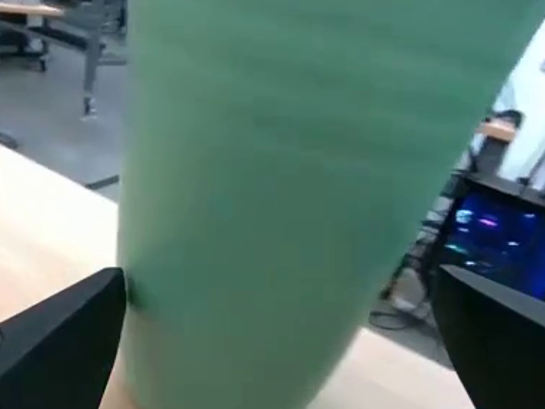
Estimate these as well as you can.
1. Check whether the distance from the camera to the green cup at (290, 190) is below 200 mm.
Yes
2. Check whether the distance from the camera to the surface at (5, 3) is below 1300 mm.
No
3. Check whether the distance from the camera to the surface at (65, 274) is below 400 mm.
Yes
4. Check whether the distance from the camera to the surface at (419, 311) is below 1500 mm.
No
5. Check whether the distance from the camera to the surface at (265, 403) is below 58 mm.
No
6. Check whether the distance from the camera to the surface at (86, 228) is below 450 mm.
Yes
